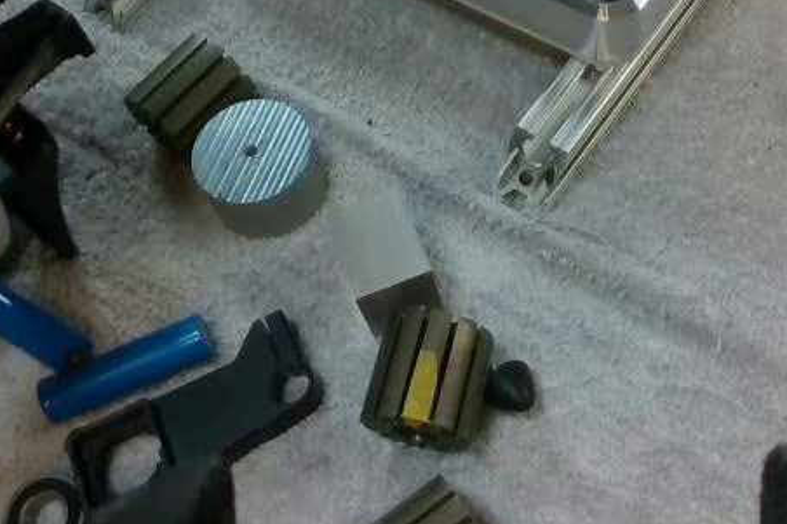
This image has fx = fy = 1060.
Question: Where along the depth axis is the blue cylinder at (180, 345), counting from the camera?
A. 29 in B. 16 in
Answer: B

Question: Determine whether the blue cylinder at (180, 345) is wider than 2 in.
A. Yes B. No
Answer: B

